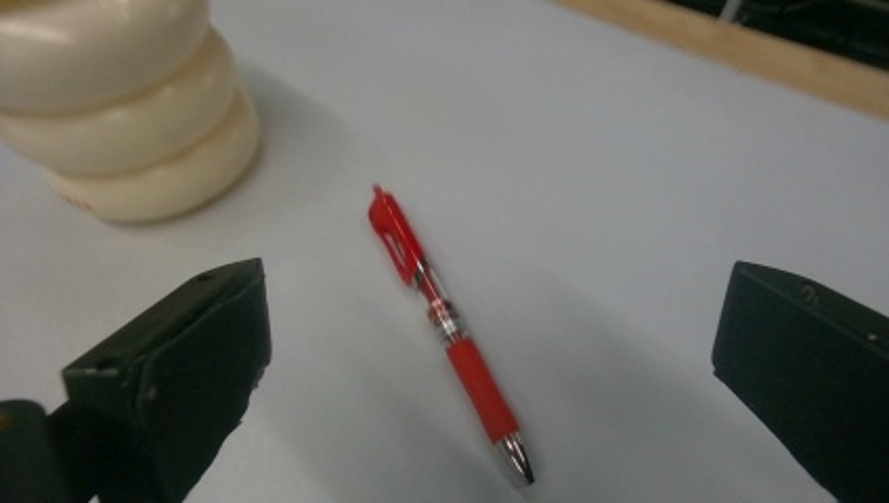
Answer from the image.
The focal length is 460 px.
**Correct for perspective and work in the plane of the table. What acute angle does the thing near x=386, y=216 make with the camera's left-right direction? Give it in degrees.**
63

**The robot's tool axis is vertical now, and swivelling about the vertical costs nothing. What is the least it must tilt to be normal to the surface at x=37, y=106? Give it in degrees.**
76

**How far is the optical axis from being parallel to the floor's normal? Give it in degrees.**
36

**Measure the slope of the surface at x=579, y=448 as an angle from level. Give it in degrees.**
0

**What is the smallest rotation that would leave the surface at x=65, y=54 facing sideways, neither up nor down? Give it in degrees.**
21

